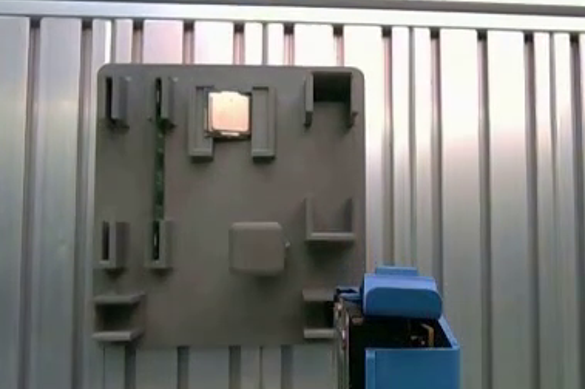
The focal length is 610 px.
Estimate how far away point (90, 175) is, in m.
0.465
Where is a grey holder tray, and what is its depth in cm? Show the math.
Position in the image: (230, 165)
Edges: (229, 67), (229, 343)
Size in the image = 343 - 67 = 276 px
Physical size ≈ 21.2 cm
Depth = focal length × physical size / size in the image = 610 × 21.2 / 276 = 46.9 cm
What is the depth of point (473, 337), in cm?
48.4
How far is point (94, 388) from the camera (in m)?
0.457
